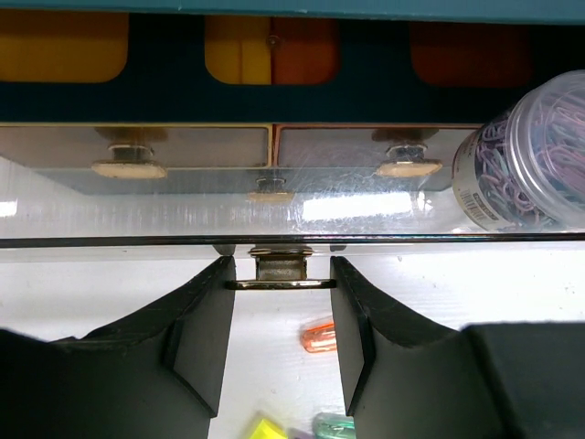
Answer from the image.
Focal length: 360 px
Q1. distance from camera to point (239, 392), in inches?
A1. Point (239, 392) sits about 12.0 inches away.

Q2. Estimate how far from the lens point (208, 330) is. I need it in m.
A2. Close to 0.104 metres.

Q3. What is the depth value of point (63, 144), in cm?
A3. I'd estimate 19.6 centimetres.

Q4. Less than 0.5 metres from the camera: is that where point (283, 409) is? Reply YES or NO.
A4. YES

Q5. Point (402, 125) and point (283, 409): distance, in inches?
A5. Close to 9.8 inches.

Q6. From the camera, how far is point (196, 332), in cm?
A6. About 9.3 centimetres from the camera.

